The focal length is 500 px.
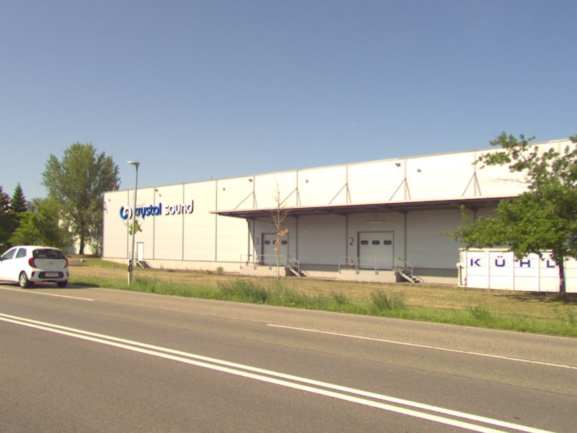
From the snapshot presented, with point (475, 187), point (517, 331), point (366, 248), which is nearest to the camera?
point (517, 331)

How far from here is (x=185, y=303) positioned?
1370 centimetres

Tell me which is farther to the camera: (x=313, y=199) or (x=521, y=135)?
(x=313, y=199)

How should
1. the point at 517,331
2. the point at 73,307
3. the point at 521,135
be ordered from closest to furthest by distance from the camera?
the point at 517,331
the point at 73,307
the point at 521,135

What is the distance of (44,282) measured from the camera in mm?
15130

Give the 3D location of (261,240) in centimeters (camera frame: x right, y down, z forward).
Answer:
(-264, 228, 4734)

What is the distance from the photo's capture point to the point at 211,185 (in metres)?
51.4

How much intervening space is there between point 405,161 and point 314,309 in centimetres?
2910

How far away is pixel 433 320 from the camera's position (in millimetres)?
10977

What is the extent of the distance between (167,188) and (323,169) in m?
20.1

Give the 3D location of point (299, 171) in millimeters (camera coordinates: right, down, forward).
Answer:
(903, -3949, 45560)

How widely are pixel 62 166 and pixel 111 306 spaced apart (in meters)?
72.6

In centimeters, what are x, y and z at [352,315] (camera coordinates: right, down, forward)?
(147, 225, 1172)

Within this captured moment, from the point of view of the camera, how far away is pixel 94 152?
76.5m

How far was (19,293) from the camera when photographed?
48.6 ft

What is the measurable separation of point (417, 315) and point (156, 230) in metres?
48.4

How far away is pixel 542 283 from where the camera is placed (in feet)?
96.3

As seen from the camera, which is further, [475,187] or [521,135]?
[475,187]

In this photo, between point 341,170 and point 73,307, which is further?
point 341,170

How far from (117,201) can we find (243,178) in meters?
20.8

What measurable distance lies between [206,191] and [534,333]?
44.3 meters

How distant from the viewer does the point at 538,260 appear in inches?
1160

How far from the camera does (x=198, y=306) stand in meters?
12.4
